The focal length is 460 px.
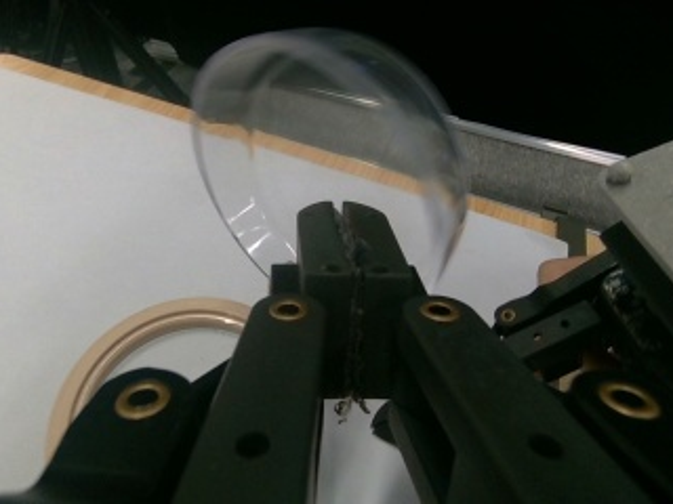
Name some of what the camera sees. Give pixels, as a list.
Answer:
- clear lid [335, 135]

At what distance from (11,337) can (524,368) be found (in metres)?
0.265

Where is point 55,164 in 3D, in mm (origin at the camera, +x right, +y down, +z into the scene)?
(-204, -63, 317)

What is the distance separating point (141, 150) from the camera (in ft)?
1.099

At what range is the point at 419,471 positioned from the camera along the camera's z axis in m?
0.075

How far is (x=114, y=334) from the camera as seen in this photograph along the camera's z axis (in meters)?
0.143

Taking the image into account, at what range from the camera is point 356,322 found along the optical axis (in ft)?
0.289

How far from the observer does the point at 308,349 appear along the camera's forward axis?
0.068 m

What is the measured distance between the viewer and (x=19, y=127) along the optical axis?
33.9 centimetres

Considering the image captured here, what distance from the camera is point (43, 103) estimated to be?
358mm

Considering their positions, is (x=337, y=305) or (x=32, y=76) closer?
(x=337, y=305)

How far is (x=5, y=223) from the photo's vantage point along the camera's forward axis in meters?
0.280

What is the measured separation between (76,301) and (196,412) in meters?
0.231

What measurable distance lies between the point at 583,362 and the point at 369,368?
0.393 feet

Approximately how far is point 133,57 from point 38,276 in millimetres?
1172

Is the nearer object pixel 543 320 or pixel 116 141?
pixel 543 320

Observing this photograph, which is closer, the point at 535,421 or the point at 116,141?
the point at 535,421

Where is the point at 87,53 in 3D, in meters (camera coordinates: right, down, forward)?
(-0.697, -0.556, 1.227)
